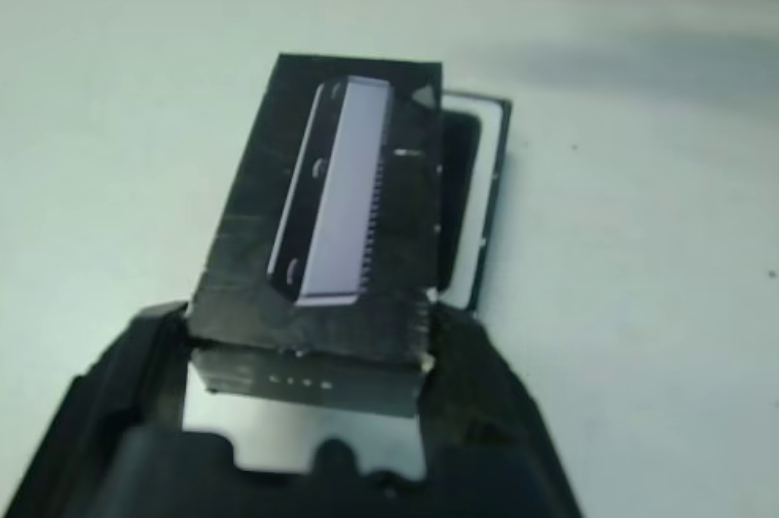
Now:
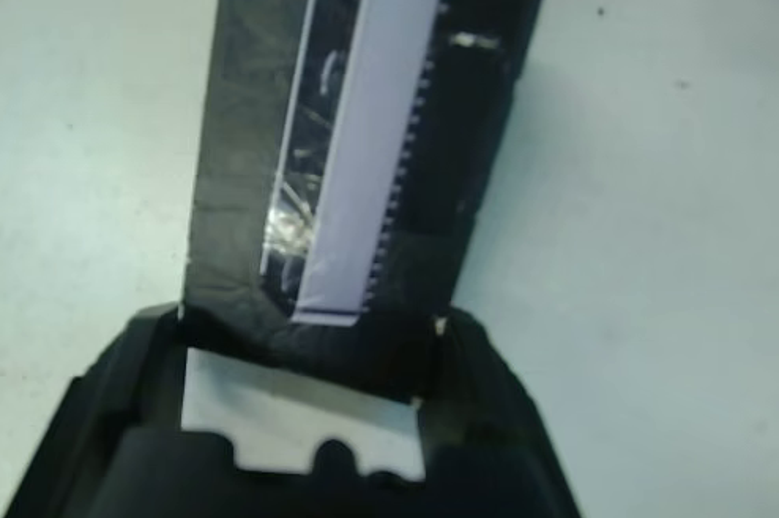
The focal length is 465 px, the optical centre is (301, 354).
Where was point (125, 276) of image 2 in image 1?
hidden
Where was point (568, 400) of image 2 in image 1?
[631, 369]
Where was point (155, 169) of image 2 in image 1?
hidden
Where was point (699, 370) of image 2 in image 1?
[739, 348]
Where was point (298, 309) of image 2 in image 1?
moved
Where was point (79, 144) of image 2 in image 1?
hidden
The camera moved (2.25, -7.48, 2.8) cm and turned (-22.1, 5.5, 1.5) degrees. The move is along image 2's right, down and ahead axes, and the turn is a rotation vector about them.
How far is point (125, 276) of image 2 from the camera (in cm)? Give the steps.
Match in image 1: hidden, so can't triangulate
Depth by eye: about 14.4 cm
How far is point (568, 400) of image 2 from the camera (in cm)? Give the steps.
Match in image 1: (631, 369)
Lens distortion: small
Without the rotation = (631, 369) rotated by (22.1, -5.5, -1.5) degrees = (585, 179)
Disparity in y = 179 - 400 = -221 px
Pixels from centre = 179 - 354 = -175 px
Depth = (focal length * move down - pixels from centre * move ahead) / disparity = (465 * (-7.48) - (-175) * 2.8) / (-221) = (-3478.2 - (-490)) / (-221) = -2988.2 / (-221) = 13.5 cm
